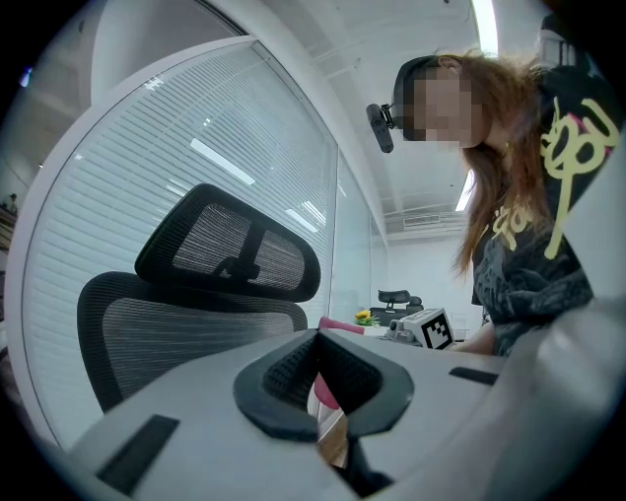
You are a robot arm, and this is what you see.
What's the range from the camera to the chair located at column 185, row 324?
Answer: 20.9 centimeters
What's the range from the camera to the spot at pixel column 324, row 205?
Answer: 89.6 centimeters
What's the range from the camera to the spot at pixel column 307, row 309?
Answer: 65.9 centimeters
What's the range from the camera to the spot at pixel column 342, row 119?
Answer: 142.1 centimeters
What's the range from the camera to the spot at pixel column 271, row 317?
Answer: 38.9 centimeters
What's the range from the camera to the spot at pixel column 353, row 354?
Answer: 7.0 centimeters
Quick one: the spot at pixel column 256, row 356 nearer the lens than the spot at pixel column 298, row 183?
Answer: yep
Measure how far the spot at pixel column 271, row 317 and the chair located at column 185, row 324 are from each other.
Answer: 22.1 centimeters
